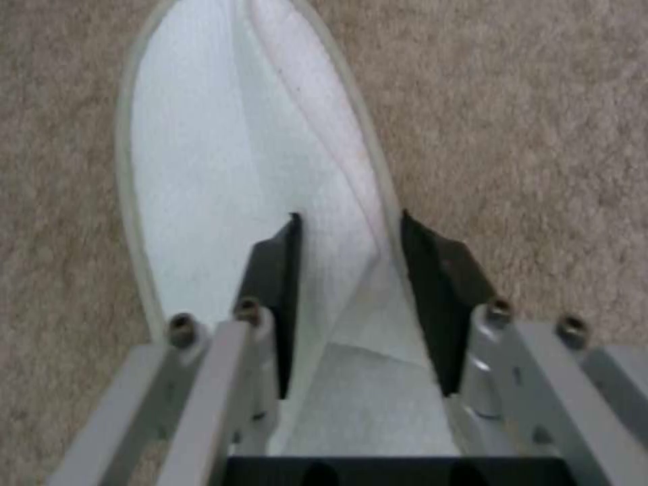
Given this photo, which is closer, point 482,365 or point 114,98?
point 482,365

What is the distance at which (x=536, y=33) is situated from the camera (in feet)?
0.514

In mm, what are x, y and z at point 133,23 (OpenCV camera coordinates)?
(-110, -95, 189)

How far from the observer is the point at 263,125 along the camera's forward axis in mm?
140

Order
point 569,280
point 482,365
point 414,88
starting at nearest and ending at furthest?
point 482,365
point 569,280
point 414,88

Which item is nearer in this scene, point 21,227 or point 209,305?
point 209,305

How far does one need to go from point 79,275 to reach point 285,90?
11.7 centimetres

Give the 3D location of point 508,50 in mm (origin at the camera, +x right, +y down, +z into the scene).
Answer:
(88, -68, 156)

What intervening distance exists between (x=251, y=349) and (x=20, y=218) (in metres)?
0.169

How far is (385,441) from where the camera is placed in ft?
0.397

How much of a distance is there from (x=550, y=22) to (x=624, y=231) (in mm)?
81

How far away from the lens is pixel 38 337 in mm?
150

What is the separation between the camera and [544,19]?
0.158 m

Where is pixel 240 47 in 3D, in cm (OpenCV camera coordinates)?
(-3.8, -6.6, 14.8)

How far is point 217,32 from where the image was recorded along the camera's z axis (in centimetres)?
15.8

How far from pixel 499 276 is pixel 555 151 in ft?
0.165

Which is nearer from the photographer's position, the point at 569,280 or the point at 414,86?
the point at 569,280

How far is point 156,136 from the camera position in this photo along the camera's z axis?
0.160 metres

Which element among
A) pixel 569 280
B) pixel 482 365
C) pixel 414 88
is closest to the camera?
pixel 482 365

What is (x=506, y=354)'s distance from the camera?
0.242 feet

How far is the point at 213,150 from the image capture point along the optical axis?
0.477 feet

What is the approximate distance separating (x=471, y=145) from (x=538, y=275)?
0.163ft

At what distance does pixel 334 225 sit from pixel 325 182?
0.044 feet
